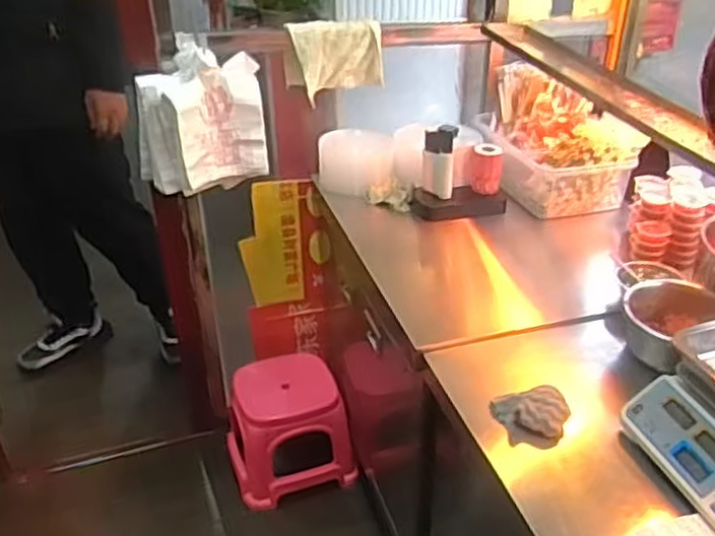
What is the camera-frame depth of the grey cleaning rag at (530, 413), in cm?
108.5
